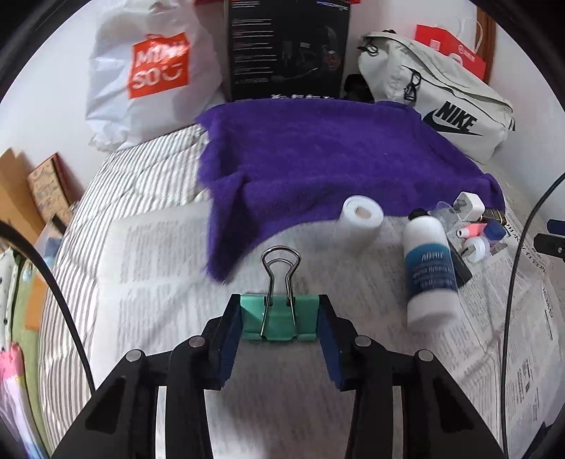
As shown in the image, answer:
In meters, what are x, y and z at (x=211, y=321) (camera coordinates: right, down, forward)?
(-0.032, 0.036, 0.094)

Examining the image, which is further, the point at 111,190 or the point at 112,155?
the point at 112,155

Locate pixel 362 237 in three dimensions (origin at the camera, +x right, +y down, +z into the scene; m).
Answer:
(0.055, -0.005, 0.137)

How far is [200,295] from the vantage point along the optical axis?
0.422 ft

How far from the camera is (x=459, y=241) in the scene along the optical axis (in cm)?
16.0

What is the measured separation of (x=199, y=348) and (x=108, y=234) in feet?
0.524

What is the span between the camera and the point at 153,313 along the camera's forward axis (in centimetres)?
11.8

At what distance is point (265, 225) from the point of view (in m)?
0.148

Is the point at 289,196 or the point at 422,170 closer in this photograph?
the point at 289,196

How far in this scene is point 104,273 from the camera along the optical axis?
0.435ft

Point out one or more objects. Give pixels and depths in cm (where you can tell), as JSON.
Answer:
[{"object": "newspaper", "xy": [159, 282], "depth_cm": 13.1}, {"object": "white roll", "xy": [360, 222], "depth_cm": 13.0}, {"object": "green binder clip", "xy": [279, 320], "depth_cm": 11.0}, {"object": "white Miniso bag", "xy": [148, 78]}, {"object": "white charger cube", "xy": [468, 207]}, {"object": "blue label", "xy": [429, 268], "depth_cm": 10.7}]

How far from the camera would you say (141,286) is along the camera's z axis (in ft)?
0.423

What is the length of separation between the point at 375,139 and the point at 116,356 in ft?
1.204

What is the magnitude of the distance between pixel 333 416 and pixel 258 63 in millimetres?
433

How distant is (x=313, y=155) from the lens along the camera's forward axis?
0.219 metres

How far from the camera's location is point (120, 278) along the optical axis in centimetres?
13.1

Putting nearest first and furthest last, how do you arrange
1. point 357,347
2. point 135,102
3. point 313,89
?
point 357,347 → point 135,102 → point 313,89

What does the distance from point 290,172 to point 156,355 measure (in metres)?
0.181
